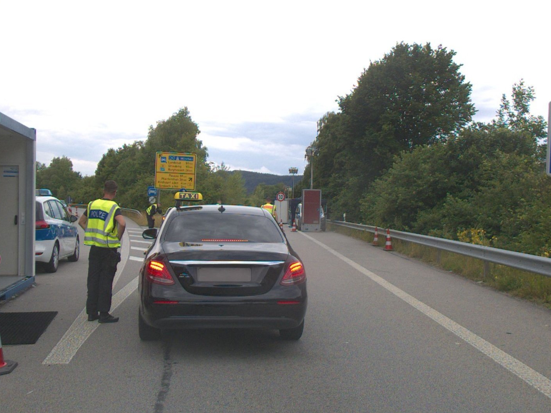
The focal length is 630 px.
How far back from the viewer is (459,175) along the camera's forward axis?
24.1m

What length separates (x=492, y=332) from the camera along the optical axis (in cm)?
788

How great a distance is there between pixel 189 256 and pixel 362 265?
36.5 ft

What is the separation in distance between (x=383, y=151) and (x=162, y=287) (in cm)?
3579

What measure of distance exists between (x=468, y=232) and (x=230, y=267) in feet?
42.3

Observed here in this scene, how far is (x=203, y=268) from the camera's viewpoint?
19.8 ft

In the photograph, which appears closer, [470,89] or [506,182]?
[506,182]

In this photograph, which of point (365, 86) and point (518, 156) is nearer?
point (518, 156)

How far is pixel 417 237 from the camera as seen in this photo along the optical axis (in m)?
20.6

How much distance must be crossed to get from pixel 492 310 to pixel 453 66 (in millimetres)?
35769

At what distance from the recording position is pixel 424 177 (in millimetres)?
24442

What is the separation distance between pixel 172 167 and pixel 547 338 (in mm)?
45462

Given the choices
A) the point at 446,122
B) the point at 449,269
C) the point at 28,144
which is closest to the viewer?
the point at 28,144

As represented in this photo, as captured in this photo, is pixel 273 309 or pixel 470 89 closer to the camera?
pixel 273 309

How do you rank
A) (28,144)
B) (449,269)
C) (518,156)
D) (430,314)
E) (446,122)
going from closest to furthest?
(430,314), (28,144), (449,269), (518,156), (446,122)

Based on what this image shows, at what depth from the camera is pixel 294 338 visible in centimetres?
627

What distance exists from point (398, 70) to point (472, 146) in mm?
19101

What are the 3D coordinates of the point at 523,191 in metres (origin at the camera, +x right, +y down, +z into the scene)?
(7.74, -0.45, 19.91)

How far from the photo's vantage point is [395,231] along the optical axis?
87.7 feet

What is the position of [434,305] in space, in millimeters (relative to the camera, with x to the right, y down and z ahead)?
(2476, 1475, 9905)

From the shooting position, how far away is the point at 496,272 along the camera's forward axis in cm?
1368

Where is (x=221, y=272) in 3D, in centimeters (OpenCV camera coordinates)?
(-54, 63, 622)

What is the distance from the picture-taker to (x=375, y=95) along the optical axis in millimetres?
41415
